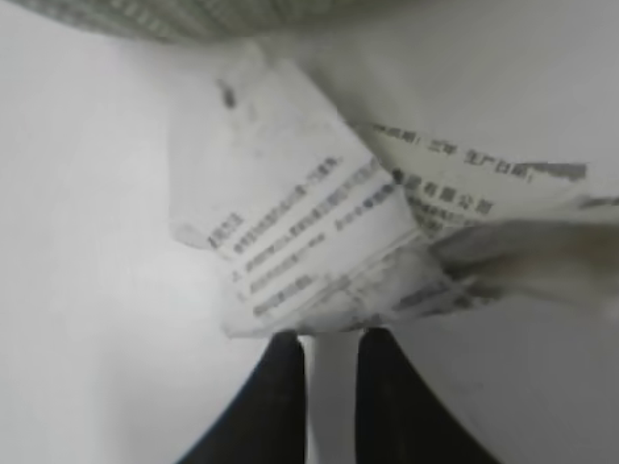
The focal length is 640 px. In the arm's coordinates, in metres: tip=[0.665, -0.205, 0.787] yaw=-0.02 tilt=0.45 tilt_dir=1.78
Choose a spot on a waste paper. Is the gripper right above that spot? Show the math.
Waste paper: at (364, 223)
Going straight down, the gripper lands at: (338, 368)
Offset right in the picture ≈ 0.006 m
Offset up in the picture ≈ 0.029 m
Picture right, in the arm's axes = (cos(yaw), sin(yaw)) = (cos(-0.02), sin(-0.02)) = (1.000, -0.020)
Picture up, in the arm's axes = (-sin(yaw), cos(yaw)) = (0.020, 1.000)
Move = offset right · picture right + offset up · picture up = 0.006 · (1.000, -0.020) + 0.029 · (0.020, 1.000) = (0.007, 0.029) m
Target = tip + move = (0.665, -0.205) + (0.007, 0.029) = (0.672, -0.176) m
Length of the move = √(0.007² + 0.029²) = 0.030 m
Lined up (within 0.02 m)? 0.030 ≥ 0.02, so no
